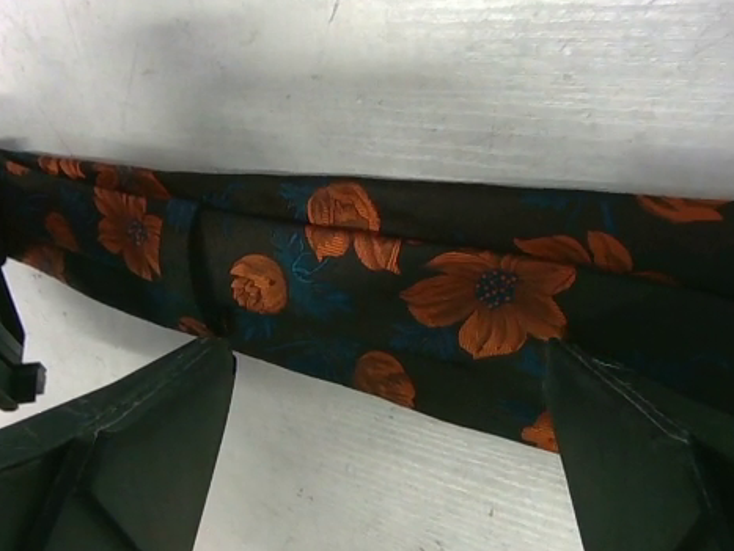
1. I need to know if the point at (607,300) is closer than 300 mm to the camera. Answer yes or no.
Yes.
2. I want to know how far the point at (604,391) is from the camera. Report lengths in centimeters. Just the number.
11.1
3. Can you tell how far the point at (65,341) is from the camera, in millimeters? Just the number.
306
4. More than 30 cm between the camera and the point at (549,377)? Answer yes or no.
No.
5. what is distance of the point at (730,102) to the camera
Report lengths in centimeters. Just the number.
11.7
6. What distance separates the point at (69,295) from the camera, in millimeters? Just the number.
287
